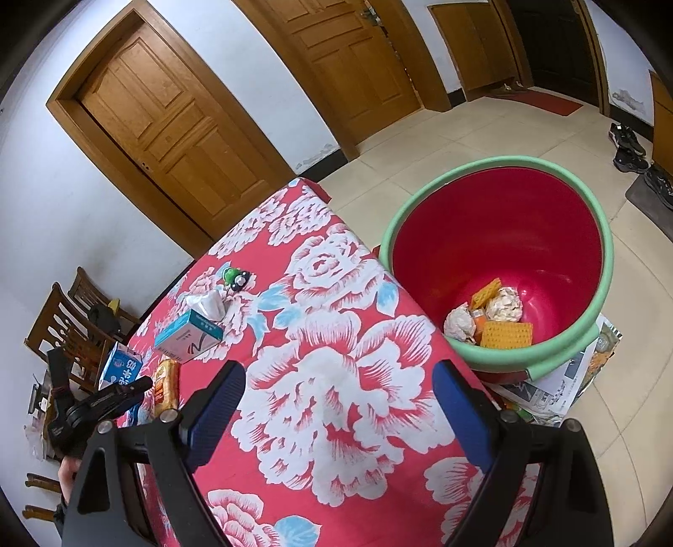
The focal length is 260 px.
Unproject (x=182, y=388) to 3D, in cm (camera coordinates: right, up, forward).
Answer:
(-19.5, -12.0, 26.6)

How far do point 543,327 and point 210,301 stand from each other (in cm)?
48.8

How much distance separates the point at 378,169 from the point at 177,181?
4.831ft

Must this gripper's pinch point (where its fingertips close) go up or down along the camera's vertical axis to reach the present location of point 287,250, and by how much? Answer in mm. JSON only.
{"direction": "up", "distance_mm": 88}

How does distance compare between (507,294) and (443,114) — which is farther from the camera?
(443,114)

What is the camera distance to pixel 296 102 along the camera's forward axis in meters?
1.26

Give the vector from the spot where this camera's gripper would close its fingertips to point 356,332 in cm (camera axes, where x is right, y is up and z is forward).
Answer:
(1.3, 0.7, 5.9)

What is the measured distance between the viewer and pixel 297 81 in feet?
3.83

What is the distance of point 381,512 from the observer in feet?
0.35

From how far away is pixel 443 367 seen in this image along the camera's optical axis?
0.10 m

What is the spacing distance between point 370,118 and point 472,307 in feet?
6.22

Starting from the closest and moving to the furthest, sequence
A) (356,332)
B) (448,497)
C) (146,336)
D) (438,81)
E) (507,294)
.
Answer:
(448,497), (356,332), (507,294), (146,336), (438,81)

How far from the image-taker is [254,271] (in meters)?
0.32

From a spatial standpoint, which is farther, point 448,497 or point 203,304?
point 203,304

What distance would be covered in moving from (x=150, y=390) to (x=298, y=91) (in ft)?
5.43

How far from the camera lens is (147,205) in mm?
1370

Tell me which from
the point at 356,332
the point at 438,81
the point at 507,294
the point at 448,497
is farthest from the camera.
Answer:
the point at 438,81

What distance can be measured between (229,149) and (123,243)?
107.7cm

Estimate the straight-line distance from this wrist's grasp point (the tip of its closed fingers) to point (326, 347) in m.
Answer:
0.07

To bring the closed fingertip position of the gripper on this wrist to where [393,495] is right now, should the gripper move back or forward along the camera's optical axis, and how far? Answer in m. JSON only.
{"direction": "back", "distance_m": 0.019}

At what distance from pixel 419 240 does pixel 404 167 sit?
1.21 metres

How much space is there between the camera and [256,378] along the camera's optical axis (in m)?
0.21

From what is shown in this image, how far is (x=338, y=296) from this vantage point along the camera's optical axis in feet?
0.72

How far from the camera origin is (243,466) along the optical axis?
167 millimetres

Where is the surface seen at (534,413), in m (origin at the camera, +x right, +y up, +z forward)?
(0.296, -0.182, 0.272)

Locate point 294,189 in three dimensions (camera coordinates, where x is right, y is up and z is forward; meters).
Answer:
(-0.073, 0.174, 0.407)

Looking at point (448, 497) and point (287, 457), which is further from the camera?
point (287, 457)
